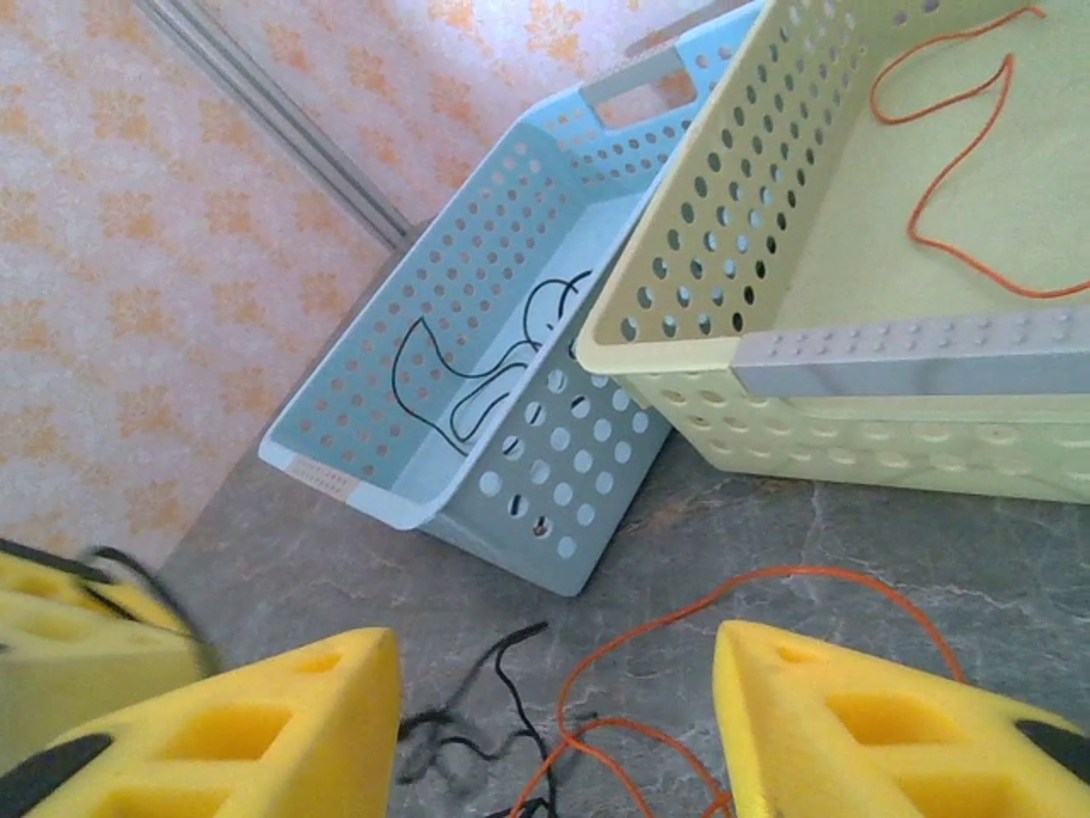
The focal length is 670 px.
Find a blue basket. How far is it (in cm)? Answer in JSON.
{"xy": [520, 464], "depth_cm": 23.4}
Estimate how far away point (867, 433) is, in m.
0.185
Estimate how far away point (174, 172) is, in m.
0.661
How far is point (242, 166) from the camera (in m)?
0.705
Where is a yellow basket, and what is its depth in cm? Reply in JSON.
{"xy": [770, 230], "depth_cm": 28.7}
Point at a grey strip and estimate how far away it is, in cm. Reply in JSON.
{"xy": [1034, 350], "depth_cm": 11.8}
